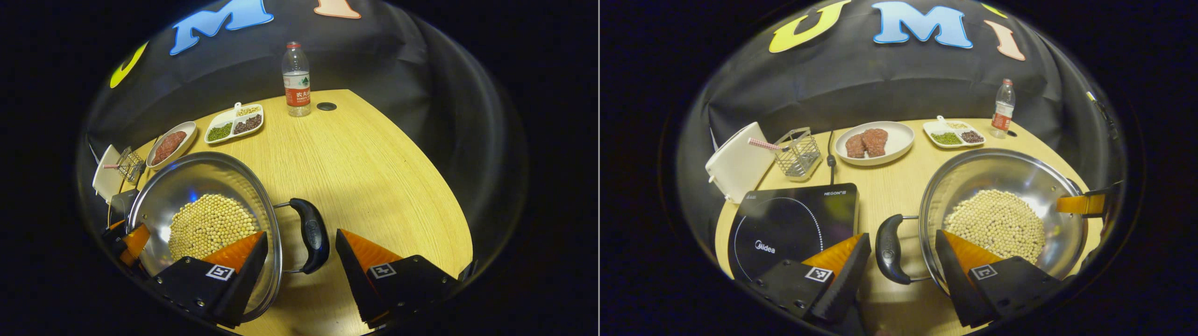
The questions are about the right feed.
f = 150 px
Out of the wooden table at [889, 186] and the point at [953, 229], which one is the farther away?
the wooden table at [889, 186]
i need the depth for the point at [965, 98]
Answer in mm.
481 mm
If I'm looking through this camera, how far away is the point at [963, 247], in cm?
10.5 cm
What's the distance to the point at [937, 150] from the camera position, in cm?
37.8 cm
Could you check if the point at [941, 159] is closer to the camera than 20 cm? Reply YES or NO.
NO
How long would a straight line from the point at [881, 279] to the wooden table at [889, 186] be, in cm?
19.5 cm
